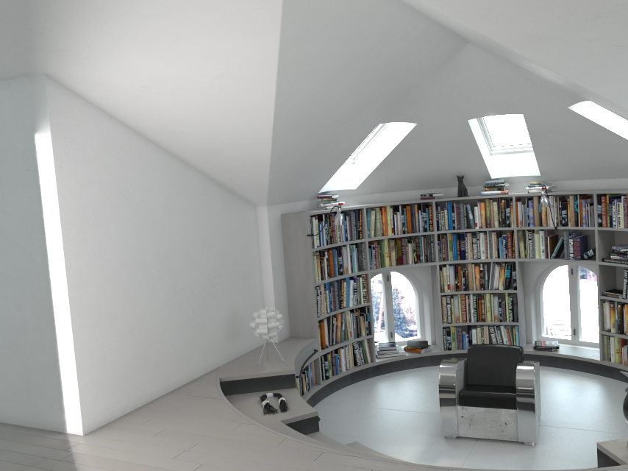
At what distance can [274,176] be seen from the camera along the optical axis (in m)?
6.10

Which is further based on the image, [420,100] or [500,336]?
[500,336]

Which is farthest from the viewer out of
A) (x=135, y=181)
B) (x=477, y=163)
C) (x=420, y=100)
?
(x=477, y=163)

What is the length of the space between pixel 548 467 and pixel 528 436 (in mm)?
419

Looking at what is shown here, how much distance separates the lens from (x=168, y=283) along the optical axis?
5651 mm

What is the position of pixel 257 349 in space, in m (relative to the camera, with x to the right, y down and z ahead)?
(-0.59, 1.19, 6.82)

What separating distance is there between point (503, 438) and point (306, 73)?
141 inches

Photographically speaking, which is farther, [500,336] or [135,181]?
[500,336]

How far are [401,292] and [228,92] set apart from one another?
23124 mm

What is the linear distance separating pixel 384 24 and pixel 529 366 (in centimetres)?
320

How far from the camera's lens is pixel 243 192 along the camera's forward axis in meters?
6.54

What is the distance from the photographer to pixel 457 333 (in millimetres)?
8079

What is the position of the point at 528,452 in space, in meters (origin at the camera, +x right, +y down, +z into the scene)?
(1.80, 1.83, 5.51)

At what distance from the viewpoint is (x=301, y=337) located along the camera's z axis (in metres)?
7.18

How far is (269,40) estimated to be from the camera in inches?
150

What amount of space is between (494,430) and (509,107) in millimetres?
3196

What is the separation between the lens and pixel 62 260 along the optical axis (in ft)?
15.3

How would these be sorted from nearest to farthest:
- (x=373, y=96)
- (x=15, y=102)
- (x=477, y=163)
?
(x=15, y=102), (x=373, y=96), (x=477, y=163)

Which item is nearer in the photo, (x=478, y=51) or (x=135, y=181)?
(x=135, y=181)

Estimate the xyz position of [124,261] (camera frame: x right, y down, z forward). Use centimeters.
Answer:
(-151, 21, 518)

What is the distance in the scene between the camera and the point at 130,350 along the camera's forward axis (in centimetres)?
522

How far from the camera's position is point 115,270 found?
5095 millimetres

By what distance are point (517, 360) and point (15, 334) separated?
14.2 feet
